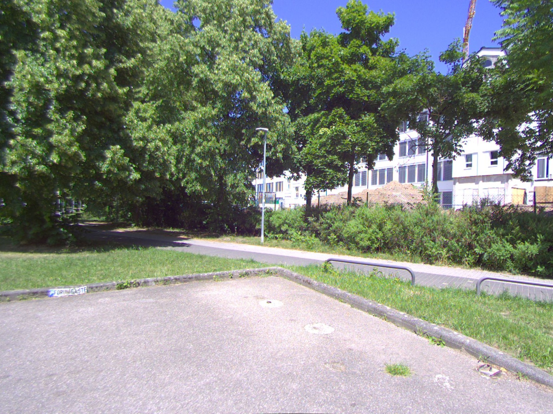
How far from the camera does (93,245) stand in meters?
9.97

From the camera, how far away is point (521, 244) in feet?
27.0

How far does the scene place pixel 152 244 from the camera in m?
10.3

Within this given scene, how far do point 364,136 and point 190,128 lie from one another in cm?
739

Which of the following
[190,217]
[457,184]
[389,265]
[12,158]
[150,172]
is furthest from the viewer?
[457,184]

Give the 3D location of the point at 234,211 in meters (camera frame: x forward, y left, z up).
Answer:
(18.14, 2.19, -0.25)

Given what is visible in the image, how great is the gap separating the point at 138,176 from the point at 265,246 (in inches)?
188

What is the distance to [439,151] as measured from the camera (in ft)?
38.1

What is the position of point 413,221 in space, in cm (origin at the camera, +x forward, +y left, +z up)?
(1056, -437, -43)

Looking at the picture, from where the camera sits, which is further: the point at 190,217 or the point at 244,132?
the point at 190,217

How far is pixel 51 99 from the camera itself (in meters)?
9.32

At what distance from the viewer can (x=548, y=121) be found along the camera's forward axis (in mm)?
8959

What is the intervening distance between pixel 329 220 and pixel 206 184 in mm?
6076

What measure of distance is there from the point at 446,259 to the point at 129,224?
16375mm

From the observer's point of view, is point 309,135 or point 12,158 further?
point 309,135

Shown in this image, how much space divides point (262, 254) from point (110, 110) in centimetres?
700

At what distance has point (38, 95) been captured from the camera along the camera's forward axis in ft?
30.1

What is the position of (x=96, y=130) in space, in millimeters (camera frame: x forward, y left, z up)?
(10946, 5568, 2291)

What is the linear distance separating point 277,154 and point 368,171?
49.2 m

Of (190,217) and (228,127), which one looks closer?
(228,127)

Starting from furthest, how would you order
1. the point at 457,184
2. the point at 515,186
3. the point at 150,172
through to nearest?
the point at 457,184
the point at 515,186
the point at 150,172

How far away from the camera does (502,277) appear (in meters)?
6.82

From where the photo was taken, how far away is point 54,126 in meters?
8.95
